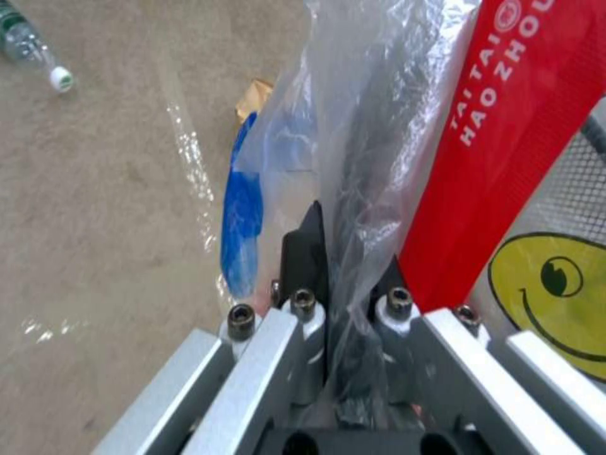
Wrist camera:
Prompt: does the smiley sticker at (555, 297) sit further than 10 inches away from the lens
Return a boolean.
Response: False

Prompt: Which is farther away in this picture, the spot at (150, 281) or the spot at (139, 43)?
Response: The spot at (139, 43).

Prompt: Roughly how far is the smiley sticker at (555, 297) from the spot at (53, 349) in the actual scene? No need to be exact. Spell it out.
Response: Twenty-two inches.

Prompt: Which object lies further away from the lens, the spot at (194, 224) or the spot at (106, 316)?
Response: The spot at (194, 224).

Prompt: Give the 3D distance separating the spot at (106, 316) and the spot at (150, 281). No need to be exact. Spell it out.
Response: Three inches.

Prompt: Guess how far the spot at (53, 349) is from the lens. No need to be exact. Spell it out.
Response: Seventeen inches.

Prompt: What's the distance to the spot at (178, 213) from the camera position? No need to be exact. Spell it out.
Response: Twenty-two inches.

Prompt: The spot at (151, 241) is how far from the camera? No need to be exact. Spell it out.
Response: Twenty-one inches.

